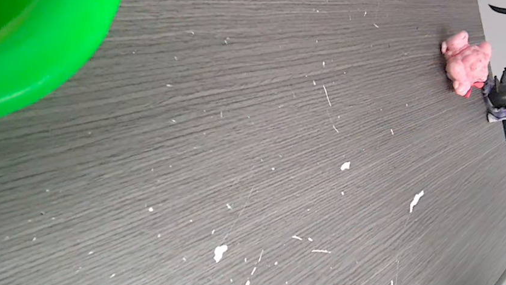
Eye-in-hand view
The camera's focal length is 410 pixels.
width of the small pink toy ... 5.6cm.
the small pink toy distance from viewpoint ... 47.3cm.
